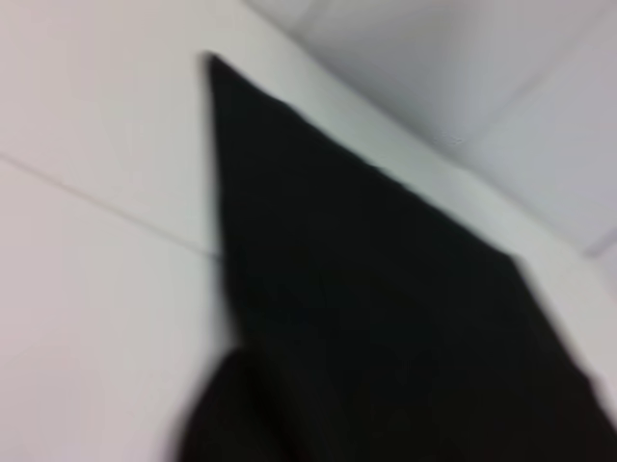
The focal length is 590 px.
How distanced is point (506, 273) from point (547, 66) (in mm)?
372

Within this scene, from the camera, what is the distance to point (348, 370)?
0.390 m

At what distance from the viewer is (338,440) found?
0.336 meters

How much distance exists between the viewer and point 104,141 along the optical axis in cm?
39.2

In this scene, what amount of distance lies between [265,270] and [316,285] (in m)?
0.050

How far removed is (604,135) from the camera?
98.8cm

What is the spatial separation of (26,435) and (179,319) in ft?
0.355

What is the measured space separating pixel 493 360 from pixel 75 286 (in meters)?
0.385

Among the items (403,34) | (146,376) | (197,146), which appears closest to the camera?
(146,376)

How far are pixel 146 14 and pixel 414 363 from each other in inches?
16.48

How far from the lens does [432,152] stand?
96.9 cm

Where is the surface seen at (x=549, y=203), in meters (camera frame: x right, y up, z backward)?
(0.445, 0.055, -1.065)

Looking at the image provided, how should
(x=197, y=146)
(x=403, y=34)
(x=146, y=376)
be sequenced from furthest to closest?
(x=403, y=34), (x=197, y=146), (x=146, y=376)

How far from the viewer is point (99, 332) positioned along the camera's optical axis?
0.281 meters

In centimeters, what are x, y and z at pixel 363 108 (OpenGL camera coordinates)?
(9.3, 18.9, -88.1)

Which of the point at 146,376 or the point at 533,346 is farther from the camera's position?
the point at 533,346

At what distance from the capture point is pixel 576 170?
1.027 metres

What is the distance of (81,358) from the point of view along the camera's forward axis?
26.5 centimetres

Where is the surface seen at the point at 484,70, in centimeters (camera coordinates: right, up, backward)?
(28.4, 25.5, -92.0)

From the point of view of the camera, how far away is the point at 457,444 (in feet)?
1.339

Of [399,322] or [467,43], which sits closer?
[399,322]

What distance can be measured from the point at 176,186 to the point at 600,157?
85.3 centimetres

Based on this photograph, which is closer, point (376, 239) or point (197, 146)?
point (197, 146)
